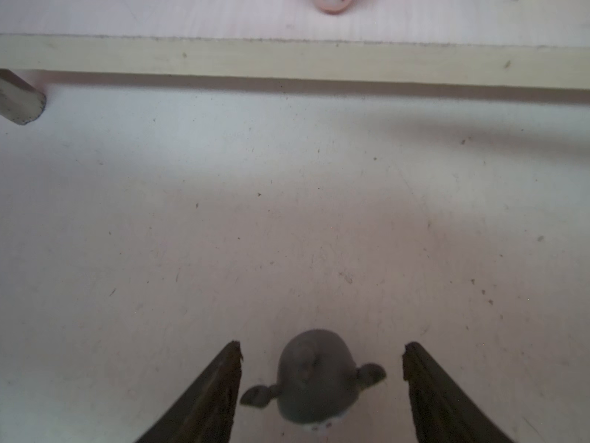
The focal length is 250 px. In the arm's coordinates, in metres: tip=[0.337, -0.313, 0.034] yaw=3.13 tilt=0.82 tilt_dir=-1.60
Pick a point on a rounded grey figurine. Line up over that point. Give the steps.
Rounded grey figurine: at (321, 383)
Going straight down, the gripper lands at: (321, 357)
Gap right in the image ≈ -0.001 m
Gap up in the image ≈ -0.004 m
Image right, in the arm's axes = (cos(yaw), sin(yaw)) = (cos(3.13), sin(3.13)) = (-1.000, 0.012)
Image up, in the arm's axes = (-sin(yaw), cos(yaw)) = (-0.012, -1.000)
Move = gap right · image right + gap up · image up = -0.001 · (-1.000, 0.012) + (-0.004) · (-0.012, -1.000) = (0.001, 0.004) m
Goal = tip + move = (0.337, -0.313) + (0.001, 0.004) = (0.338, -0.309) m
Length of the move = √(0.001² + 0.004²) = 0.004 m
Lined up before the move (within 0.02 m)? 0.004 < 0.02, so yes
